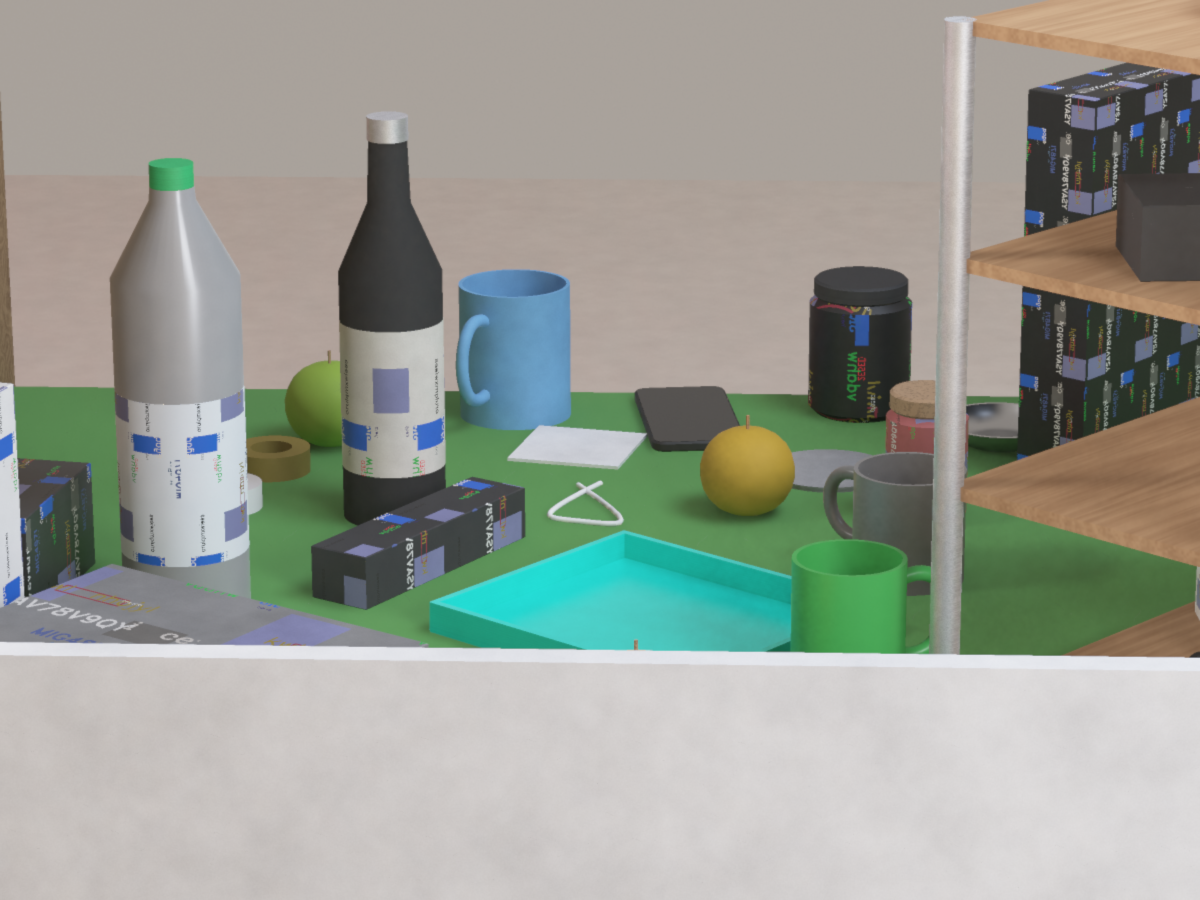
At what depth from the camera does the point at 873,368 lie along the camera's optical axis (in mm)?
3015

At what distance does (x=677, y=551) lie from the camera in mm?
2674

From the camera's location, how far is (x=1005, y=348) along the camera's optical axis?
19.675ft

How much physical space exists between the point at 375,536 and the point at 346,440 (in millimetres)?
154

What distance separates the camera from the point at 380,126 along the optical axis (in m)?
2.71

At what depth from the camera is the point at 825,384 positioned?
303.0 cm

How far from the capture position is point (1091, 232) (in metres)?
2.38

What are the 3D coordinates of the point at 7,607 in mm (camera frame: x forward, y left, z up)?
(2447, 382, -102)

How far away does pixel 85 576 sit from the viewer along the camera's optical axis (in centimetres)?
250.5

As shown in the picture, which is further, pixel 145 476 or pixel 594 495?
pixel 594 495

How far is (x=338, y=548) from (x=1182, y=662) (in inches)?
30.22

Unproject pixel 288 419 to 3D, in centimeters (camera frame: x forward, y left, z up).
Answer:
(296.5, 24.3, 2.4)

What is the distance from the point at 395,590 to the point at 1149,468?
55.0 centimetres

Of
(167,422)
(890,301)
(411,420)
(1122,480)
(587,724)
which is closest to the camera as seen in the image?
(587,724)

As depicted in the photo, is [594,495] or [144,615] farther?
[594,495]

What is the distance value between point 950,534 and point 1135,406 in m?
0.55

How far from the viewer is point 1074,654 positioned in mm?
2502
